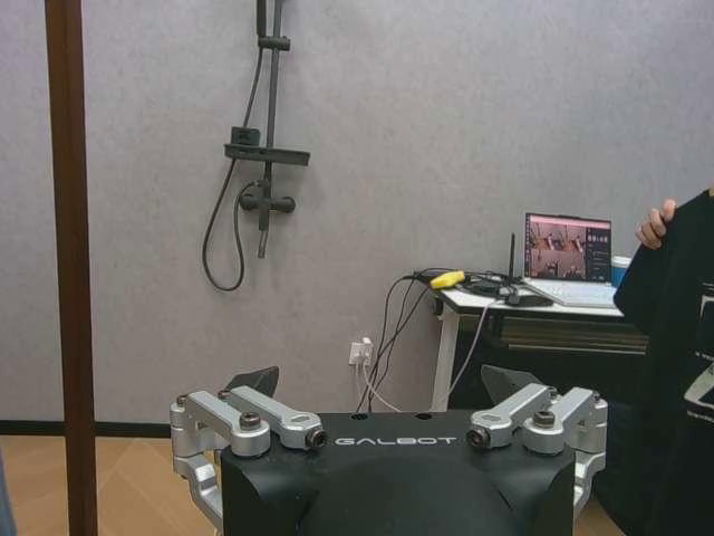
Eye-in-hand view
How much distance separates the camera from point x=270, y=207?
A: 0.89 meters
B: 1.57 meters
B
Work out how far point x=572, y=250 is from the camera's viewpoint.
A: 3.05 meters
B: 11.64 meters
C: 5.96 meters
D: 1.56 meters
D
So which is further, point x=79, y=145 or point x=578, y=61?
A: point x=79, y=145
B: point x=578, y=61
B
Guess how far point x=696, y=261 is from the lens.
A: 0.34 meters
B: 0.73 meters
B
Guess how far point x=645, y=91 is from the lens.
A: 2.54 meters
B: 1.67 meters
B
Estimate, in the real 3D scene, the distance from point x=270, y=207 to point x=572, y=250.
A: 1.09 meters
B: 2.29 meters
A
